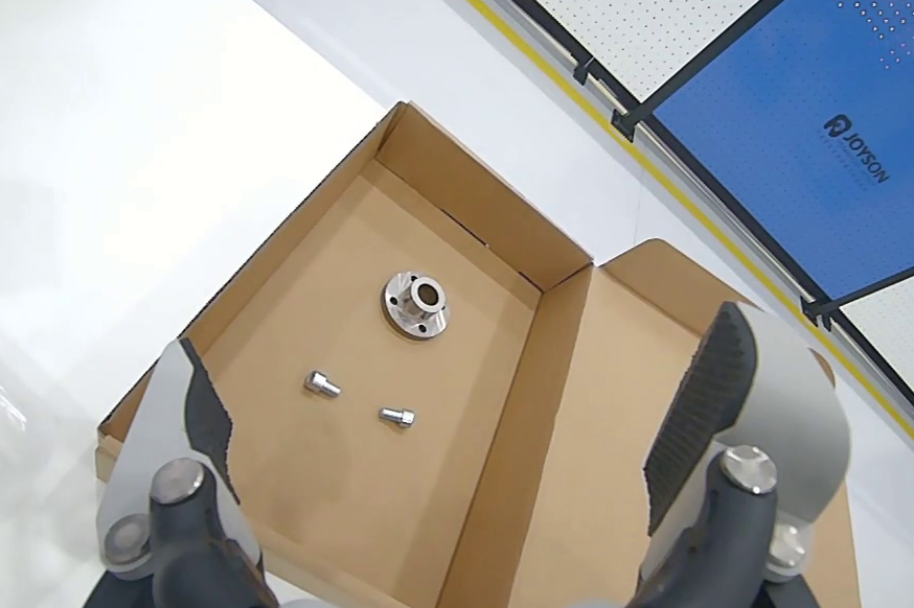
<question>Could you tell me whether the hub would fit into a gap 6.7 centimetres wide? Answer yes or no.</question>
<answer>yes</answer>
